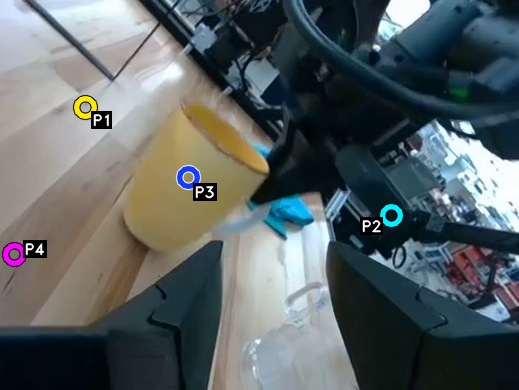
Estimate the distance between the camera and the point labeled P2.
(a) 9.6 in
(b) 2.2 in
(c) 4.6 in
(a) 9.6 in
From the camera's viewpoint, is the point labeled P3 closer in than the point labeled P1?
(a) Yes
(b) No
(a) Yes
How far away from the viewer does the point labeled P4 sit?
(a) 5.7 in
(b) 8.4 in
(b) 8.4 in
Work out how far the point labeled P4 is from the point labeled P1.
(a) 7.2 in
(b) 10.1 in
(a) 7.2 in
